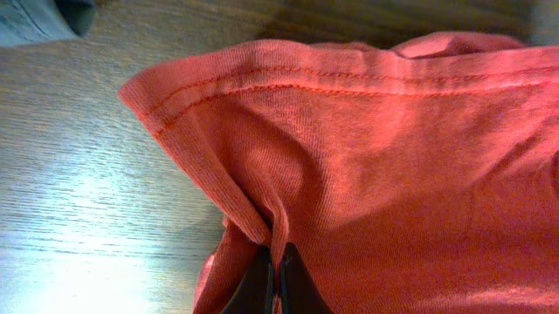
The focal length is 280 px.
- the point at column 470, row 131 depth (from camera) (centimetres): 14.7
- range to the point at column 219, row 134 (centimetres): 12.1
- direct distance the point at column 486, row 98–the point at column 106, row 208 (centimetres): 22.2
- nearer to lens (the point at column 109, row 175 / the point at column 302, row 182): point at column 302, row 182
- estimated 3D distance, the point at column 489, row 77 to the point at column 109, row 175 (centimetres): 20.5
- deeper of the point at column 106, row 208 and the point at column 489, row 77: point at column 106, row 208
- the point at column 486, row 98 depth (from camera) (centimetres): 14.0
